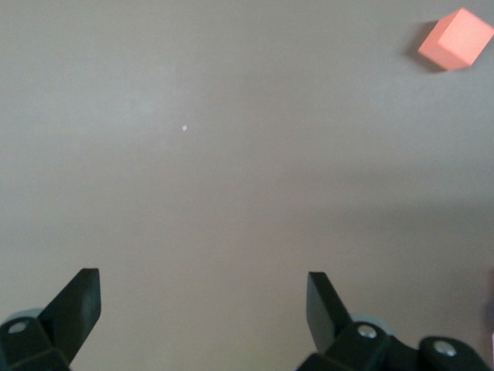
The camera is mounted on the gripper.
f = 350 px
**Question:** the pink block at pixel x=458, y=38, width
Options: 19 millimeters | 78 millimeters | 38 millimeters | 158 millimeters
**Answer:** 78 millimeters

